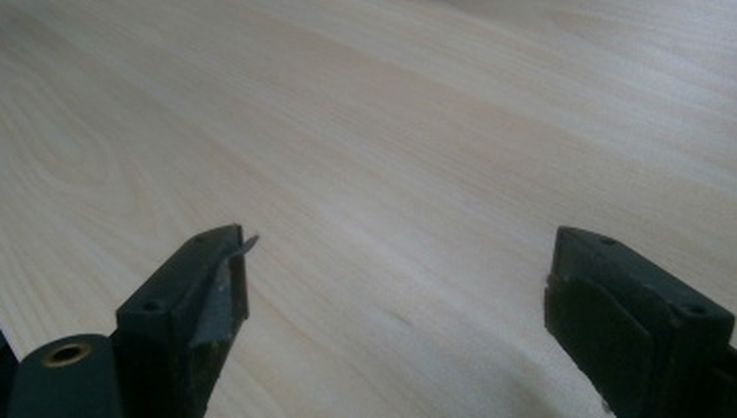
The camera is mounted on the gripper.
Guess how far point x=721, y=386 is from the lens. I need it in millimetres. Roughly 64 millimetres.
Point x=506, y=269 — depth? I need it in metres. Looks like 0.146 metres.
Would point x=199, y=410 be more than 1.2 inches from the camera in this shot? yes
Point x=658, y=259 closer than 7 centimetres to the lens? no
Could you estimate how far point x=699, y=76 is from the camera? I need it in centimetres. Somewhere near 17.9 centimetres.
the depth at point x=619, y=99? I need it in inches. It's roughly 7.1 inches from the lens.
